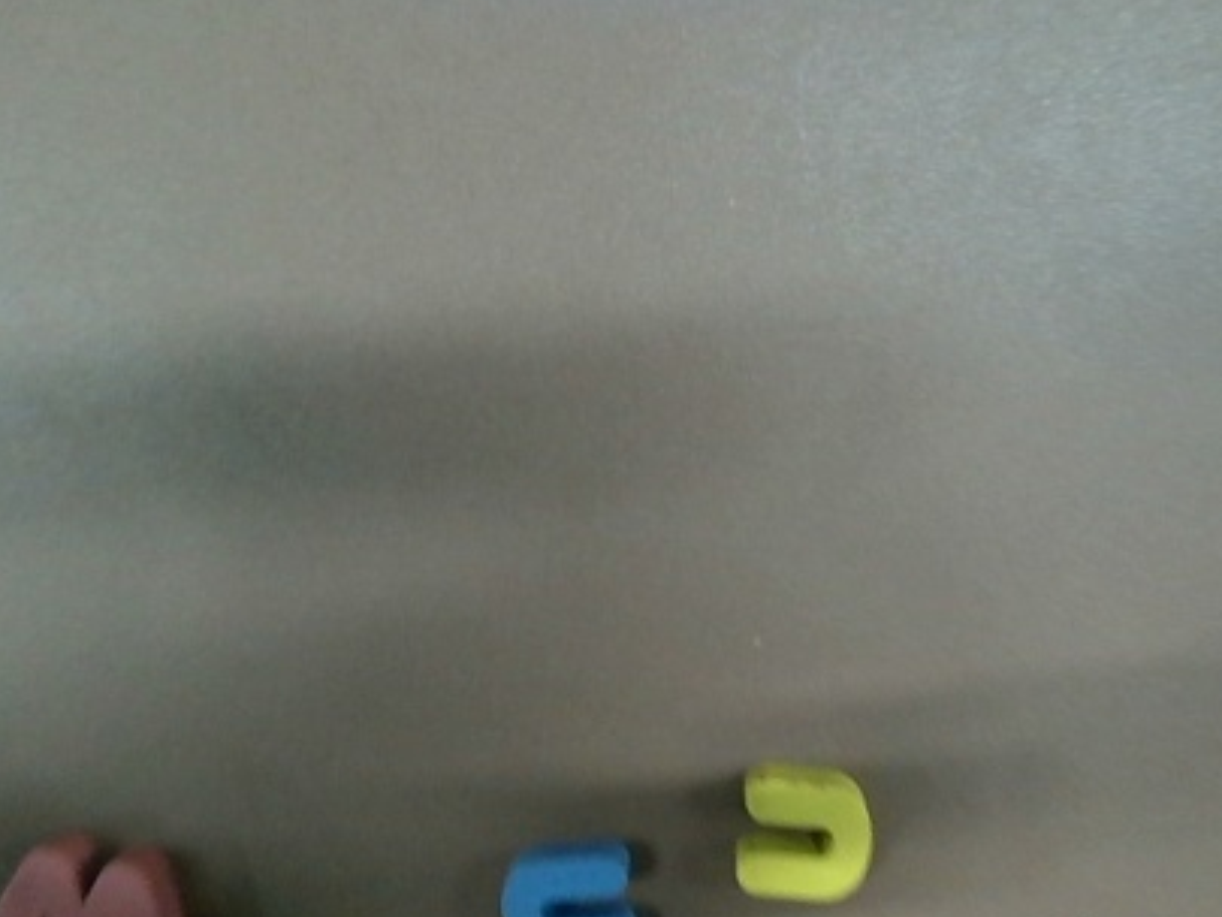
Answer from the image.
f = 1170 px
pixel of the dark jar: not in frame
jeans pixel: not in view
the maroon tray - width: no maroon tray visible
distance camera to the yellow letter: 225 millimetres
